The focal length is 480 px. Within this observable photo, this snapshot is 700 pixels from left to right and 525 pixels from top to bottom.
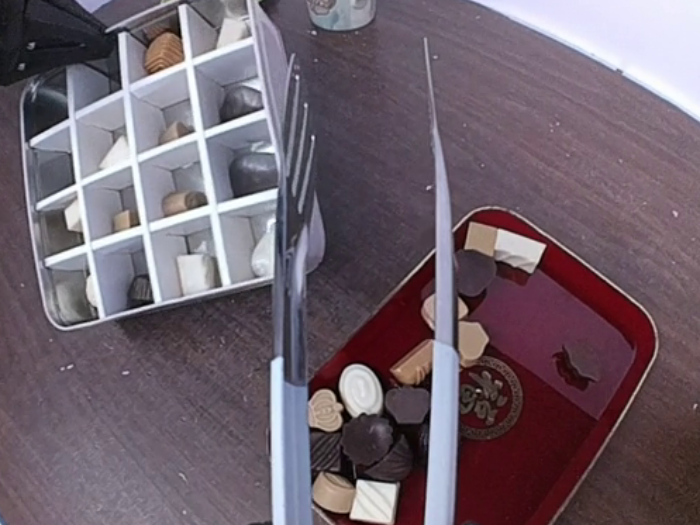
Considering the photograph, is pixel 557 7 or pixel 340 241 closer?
pixel 340 241

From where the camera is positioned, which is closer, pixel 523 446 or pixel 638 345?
pixel 523 446

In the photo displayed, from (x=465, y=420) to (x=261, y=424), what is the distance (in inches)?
5.03

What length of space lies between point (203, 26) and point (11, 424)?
0.317 m

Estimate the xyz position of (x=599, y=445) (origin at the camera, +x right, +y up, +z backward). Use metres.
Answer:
(0.152, -0.110, -0.249)

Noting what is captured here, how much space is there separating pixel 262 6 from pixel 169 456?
51.4 centimetres

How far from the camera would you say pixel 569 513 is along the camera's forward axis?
245 mm

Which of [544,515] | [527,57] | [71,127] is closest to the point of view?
[544,515]

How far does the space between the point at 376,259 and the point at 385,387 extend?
9.5 centimetres

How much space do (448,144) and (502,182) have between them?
0.189ft

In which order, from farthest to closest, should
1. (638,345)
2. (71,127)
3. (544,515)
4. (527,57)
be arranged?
(527,57), (638,345), (71,127), (544,515)

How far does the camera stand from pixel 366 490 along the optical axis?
0.808 feet

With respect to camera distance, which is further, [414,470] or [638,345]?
[638,345]

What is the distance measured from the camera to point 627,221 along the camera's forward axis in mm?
351

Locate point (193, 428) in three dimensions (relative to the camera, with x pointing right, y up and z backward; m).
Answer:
(-0.101, -0.106, -0.285)

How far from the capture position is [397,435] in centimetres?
26.6

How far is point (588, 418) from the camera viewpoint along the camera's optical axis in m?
0.273

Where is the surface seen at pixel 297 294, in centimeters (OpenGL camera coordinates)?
(-1.2, -0.7, -10.8)

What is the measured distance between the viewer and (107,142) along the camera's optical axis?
291mm

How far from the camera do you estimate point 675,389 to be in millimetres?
278

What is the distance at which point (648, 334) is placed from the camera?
28.4cm

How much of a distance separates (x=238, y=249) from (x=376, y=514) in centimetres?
16.8

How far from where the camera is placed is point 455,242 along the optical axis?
329 millimetres
